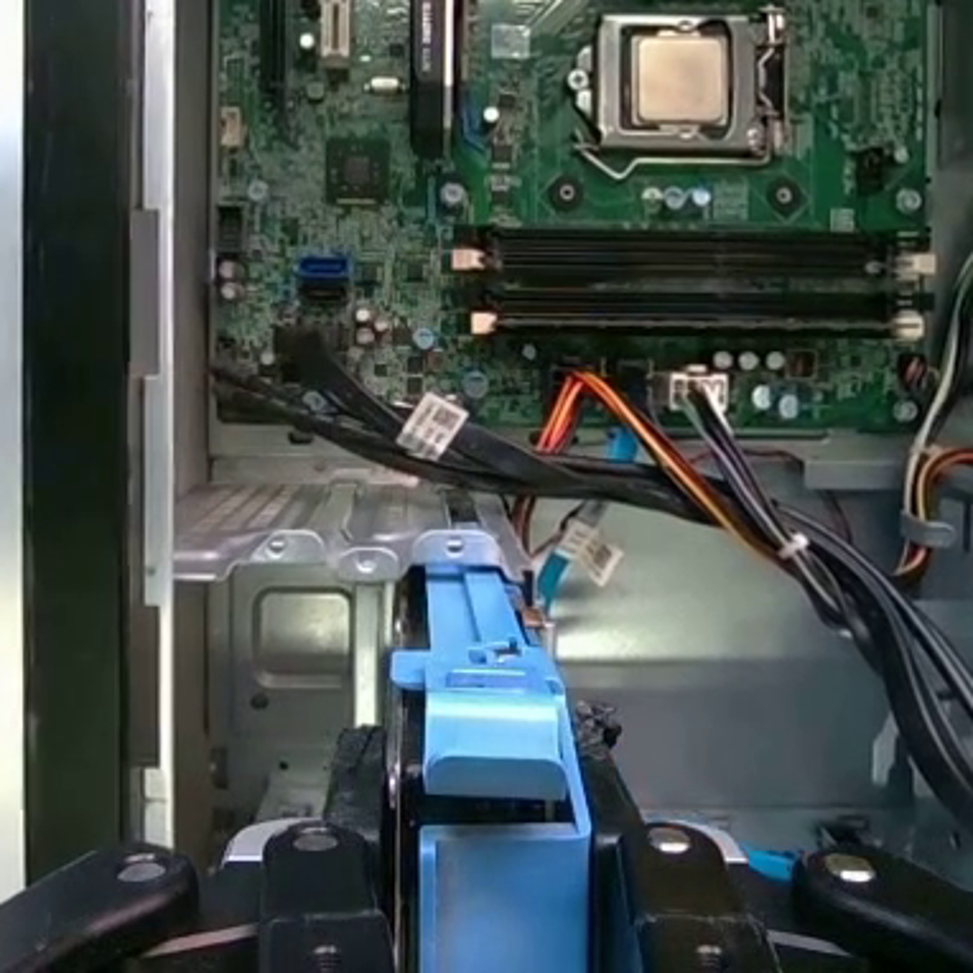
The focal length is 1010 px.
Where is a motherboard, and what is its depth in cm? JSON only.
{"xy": [579, 16], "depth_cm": 34.4}
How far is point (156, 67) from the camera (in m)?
0.193
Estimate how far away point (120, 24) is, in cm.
18.6
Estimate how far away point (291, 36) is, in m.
0.341
